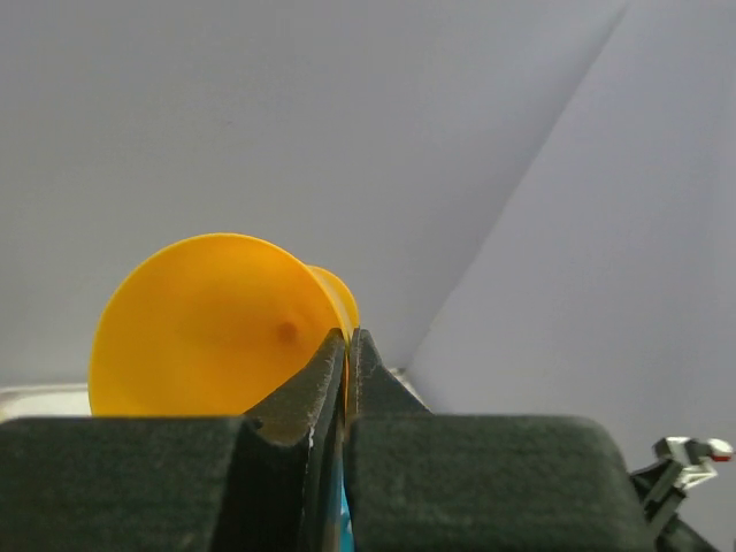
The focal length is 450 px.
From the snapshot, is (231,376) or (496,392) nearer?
(231,376)

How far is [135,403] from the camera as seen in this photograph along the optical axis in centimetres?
15.1

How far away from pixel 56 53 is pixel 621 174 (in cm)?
83.0

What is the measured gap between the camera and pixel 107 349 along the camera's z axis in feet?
0.48

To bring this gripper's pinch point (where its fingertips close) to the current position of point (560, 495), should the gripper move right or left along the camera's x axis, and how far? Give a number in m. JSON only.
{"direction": "right", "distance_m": 0.020}

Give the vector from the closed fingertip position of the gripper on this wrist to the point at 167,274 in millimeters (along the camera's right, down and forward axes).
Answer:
(-65, -21, 8)

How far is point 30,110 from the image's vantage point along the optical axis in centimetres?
48.6

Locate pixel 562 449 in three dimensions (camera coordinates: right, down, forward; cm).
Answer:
(1.4, 1.2, 3.2)

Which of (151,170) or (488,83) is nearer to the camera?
(151,170)

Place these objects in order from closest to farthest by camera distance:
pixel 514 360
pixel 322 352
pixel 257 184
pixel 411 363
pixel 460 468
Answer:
pixel 460 468 → pixel 322 352 → pixel 257 184 → pixel 514 360 → pixel 411 363

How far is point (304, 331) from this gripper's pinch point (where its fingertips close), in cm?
5.2

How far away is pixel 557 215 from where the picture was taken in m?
0.88

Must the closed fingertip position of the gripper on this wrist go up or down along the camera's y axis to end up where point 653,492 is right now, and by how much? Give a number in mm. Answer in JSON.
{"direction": "down", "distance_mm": 177}

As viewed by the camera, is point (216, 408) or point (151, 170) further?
point (151, 170)

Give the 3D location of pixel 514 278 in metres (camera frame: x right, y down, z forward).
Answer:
(0.301, -0.006, 0.949)

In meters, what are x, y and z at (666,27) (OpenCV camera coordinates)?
(0.487, -0.421, 0.737)

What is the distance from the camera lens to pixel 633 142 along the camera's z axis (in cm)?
76.8

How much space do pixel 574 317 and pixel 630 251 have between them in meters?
0.15

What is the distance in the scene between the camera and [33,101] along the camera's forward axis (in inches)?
19.01

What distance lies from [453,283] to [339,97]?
0.56 meters

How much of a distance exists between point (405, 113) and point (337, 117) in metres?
0.12

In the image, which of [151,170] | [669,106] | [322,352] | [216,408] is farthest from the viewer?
[669,106]

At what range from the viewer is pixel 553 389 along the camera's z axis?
2.839 ft

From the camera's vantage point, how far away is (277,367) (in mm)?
192

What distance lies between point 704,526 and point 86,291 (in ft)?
3.17

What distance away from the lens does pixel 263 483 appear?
0.146ft

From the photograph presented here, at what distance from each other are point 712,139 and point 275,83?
0.65 metres
